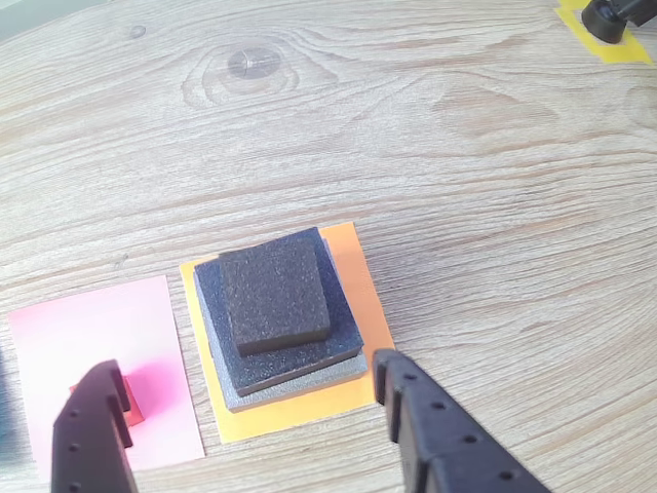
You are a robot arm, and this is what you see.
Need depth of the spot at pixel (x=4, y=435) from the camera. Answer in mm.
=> 283 mm
